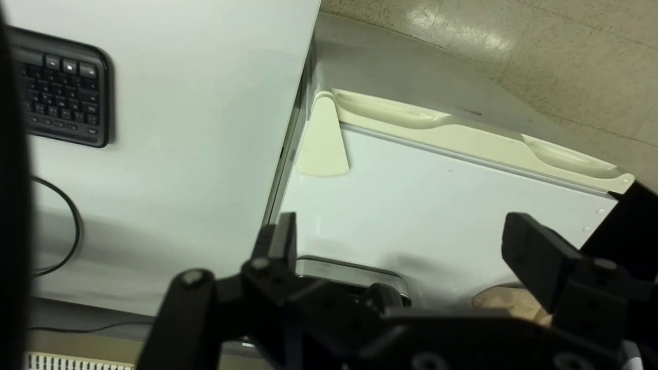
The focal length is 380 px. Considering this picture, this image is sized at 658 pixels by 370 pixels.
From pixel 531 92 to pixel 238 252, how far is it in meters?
1.188

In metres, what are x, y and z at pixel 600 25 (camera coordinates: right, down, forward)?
(0.909, -0.538, 1.263)

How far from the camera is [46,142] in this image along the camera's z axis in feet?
2.204

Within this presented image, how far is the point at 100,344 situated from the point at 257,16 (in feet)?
2.390

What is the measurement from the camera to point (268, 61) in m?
0.609

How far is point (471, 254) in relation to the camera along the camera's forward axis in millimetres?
633

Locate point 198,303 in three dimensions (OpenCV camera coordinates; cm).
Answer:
(-3.4, 3.0, 9.8)

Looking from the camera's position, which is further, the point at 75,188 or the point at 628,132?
the point at 628,132

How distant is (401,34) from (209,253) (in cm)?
92.1

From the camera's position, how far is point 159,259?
819mm

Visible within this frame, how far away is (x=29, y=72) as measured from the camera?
596 millimetres

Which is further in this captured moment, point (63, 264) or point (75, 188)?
point (63, 264)

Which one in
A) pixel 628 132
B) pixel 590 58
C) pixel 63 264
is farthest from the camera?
pixel 628 132

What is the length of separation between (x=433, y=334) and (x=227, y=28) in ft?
1.945

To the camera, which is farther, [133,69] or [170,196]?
[170,196]

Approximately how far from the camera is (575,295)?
95mm

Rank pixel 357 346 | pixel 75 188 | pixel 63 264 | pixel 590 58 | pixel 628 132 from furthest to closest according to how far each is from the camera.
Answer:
1. pixel 628 132
2. pixel 590 58
3. pixel 63 264
4. pixel 75 188
5. pixel 357 346

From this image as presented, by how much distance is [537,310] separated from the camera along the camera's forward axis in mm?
610

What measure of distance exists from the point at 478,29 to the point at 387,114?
95.2 cm

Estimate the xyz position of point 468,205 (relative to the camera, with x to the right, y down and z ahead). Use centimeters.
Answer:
(21.7, 3.0, 58.6)

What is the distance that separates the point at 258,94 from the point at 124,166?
293 mm

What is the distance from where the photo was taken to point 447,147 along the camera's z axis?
1.750 ft

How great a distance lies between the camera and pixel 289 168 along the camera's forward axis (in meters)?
0.588
